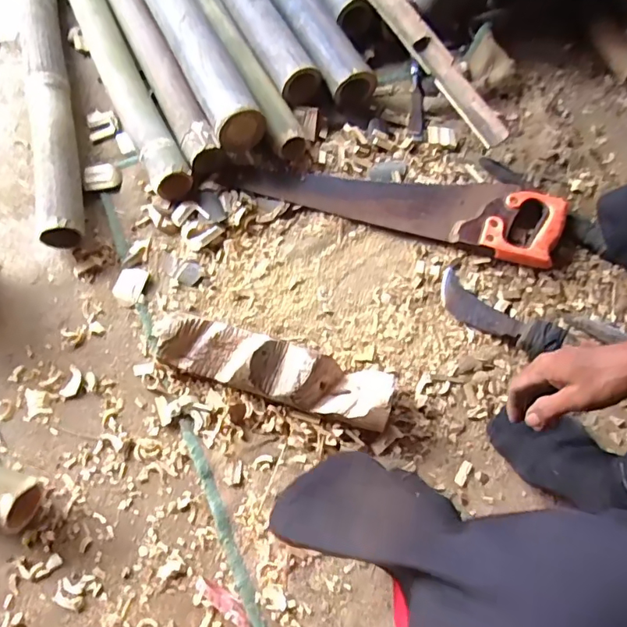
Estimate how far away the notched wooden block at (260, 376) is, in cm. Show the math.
Opposite edges: (153, 331), (390, 407)
True span ≈ 32.3 cm
Span in the image = √((390 - 153)² + (407 - 331)²) = 249 px
Focal length ≈ 510 px
Depth = focal length · true span / span in the image = 510 · 32.3 / 249 = 66.2 cm
